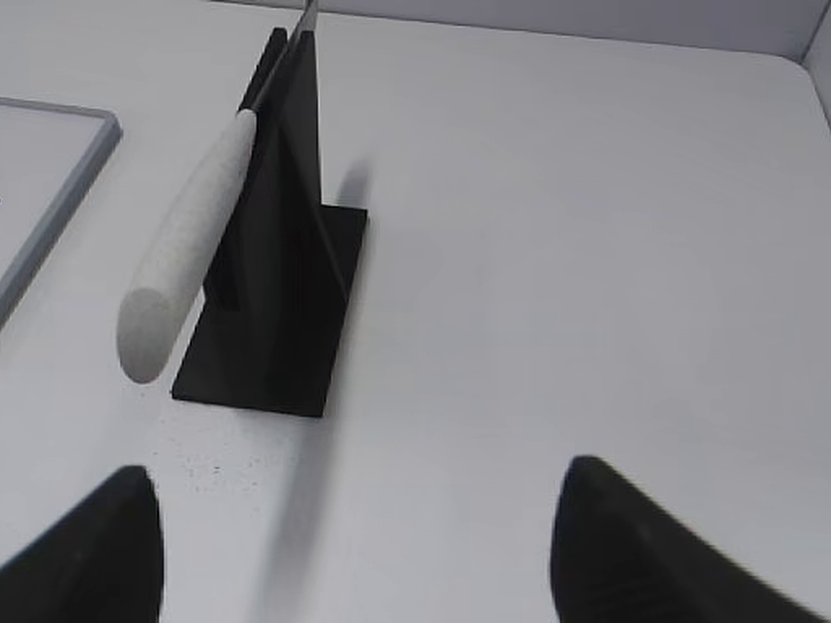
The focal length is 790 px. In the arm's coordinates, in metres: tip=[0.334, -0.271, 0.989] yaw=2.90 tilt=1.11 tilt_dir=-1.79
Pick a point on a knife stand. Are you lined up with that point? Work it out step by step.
Knife stand: pixel (276, 309)
Going straight down, the gripper lands: below the image
Offset right in the image ≈ -0.046 m
Offset up in the image ≈ 0.217 m
Image right, in the arm's axes = (cos(yaw), sin(yaw)) = (cos(2.90), sin(2.90)) = (-0.971, 0.239)
Image up, in the arm's axes = (-sin(yaw), cos(yaw)) = (-0.239, -0.971)
Move = offset right × image right + offset up × image up = -0.046 × (-0.971, 0.239) + 0.217 × (-0.239, -0.971) = (-0.007, -0.222) m
Target = tip + move = (0.334, -0.271) + (-0.007, -0.222) = (0.327, -0.493) m
Distance to move = √((-0.007)² + (-0.222)²) = 0.222 m
Lined up (within 0.02 m)? 0.222 ≥ 0.02, so no
